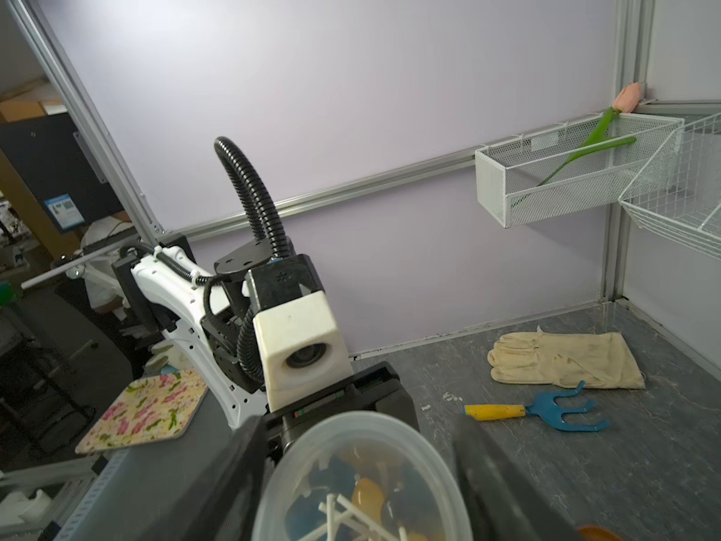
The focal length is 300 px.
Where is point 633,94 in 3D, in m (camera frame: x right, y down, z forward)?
(0.483, -0.291, 0.534)

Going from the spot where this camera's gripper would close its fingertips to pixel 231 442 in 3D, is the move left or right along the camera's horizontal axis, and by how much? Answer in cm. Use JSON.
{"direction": "left", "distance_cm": 3.3}

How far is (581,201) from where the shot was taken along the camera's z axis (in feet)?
1.655

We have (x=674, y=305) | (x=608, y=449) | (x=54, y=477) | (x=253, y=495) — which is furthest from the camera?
(x=54, y=477)

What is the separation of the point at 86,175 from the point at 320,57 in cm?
60.2

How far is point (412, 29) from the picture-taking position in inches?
21.23

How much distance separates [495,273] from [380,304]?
0.281 m

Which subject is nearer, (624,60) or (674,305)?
(624,60)

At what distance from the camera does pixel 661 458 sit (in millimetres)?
439

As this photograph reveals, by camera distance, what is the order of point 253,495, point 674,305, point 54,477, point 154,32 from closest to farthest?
point 253,495
point 154,32
point 674,305
point 54,477

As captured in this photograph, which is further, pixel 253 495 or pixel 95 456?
pixel 95 456

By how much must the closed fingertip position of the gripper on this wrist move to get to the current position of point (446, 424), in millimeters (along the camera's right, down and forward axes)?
(158, 214, 469)

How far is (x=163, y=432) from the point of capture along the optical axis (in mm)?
717

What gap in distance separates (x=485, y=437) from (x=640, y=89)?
0.743m

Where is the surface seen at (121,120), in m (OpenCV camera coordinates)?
(-0.481, -0.281, 0.597)

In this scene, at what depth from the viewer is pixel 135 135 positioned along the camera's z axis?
1.996 ft

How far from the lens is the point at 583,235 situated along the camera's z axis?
68.9 cm

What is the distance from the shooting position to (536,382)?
1.907ft

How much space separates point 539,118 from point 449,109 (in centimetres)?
17.9

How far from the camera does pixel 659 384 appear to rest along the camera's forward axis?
0.524m

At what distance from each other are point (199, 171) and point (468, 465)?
0.711 m

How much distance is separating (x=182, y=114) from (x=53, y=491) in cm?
82.2

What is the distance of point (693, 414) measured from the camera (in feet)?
1.550

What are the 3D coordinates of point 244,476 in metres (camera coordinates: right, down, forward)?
(-0.030, 0.050, 0.080)

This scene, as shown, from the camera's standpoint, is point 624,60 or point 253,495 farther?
point 624,60

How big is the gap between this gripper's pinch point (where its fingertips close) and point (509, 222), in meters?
0.517

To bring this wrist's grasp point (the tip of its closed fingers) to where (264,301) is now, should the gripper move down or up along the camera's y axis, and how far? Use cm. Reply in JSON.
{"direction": "up", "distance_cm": 3.6}
